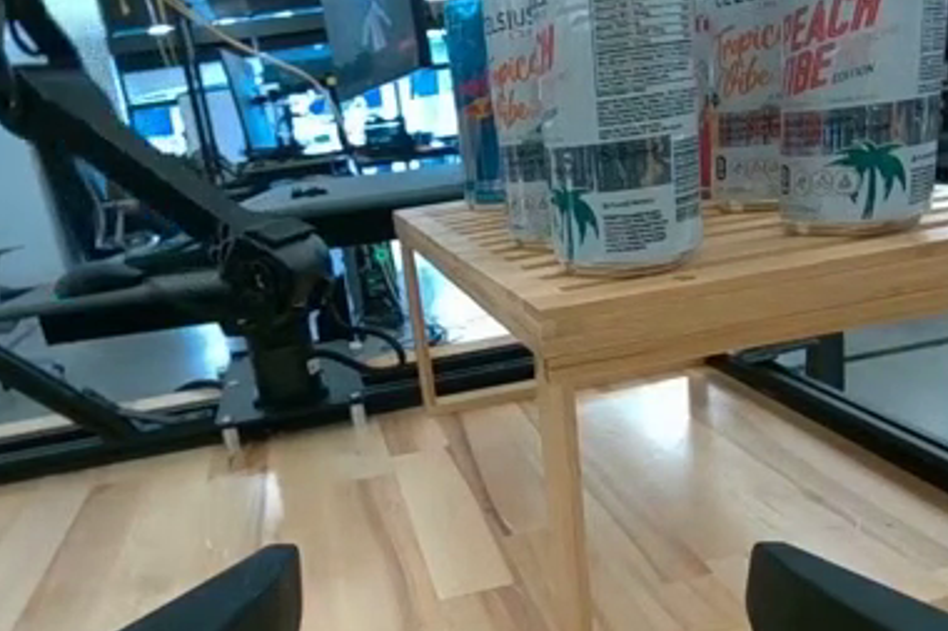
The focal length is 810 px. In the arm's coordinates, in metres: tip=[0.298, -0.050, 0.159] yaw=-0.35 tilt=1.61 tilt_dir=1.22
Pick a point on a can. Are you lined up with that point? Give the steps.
Can: at (866, 26)
Spot straight below the gripper: below the image
Offset right in the image ≈ 0.145 m
Offset up in the image ≈ 0.218 m
Image right, in the arm's axes = (cos(yaw), sin(yaw)) = (cos(-0.35), sin(-0.35)) = (0.939, -0.343)
Image up, in the arm's axes = (-sin(yaw), cos(yaw)) = (0.343, 0.939)
Move = offset right × image right + offset up × image up = 0.145 × (0.939, -0.343) + 0.218 × (0.343, 0.939) = (0.211, 0.155) m
Target = tip + move = (0.298, -0.050) + (0.211, 0.155) = (0.509, 0.105) m
Distance to move = √(0.211² + 0.155²) = 0.262 m
Lined up (within 0.02 m)? 0.262 ≥ 0.02, so no
